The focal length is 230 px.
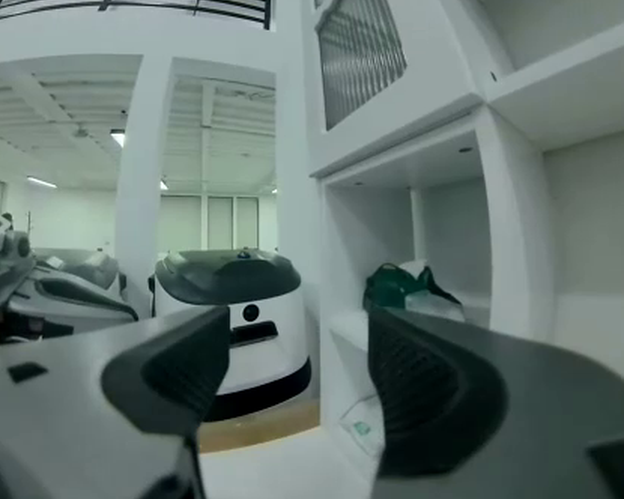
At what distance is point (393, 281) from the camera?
31.9cm

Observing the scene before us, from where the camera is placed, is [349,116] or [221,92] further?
[221,92]

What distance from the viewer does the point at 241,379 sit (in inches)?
26.71

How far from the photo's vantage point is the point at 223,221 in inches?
164.67

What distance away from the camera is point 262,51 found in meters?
1.272

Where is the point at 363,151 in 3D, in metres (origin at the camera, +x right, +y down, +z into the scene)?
(0.067, -0.122, 0.267)

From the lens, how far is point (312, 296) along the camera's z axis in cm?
101.0

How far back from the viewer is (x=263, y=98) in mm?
1957

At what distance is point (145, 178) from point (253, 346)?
1.130 meters

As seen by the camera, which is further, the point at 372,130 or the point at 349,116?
the point at 349,116

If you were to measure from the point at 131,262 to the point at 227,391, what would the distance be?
0.947 meters

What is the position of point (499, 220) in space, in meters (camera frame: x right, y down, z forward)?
(0.148, -0.016, 0.154)

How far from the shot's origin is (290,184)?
3.779 feet

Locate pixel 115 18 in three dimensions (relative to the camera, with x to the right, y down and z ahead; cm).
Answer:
(-138.0, -154.0, 71.3)

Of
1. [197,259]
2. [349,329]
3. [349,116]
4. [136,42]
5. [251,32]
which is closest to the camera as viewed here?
[349,116]

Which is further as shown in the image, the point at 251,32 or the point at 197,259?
the point at 251,32

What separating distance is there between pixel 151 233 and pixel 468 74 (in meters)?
1.473

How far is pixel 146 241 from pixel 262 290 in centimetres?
90.9

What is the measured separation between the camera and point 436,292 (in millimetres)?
292

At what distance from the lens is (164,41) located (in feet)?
3.090

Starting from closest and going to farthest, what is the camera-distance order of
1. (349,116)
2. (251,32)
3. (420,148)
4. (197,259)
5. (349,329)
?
(420,148) → (349,116) → (349,329) → (197,259) → (251,32)

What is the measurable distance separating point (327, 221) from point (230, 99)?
2.292 metres

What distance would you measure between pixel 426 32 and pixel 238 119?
2734 mm
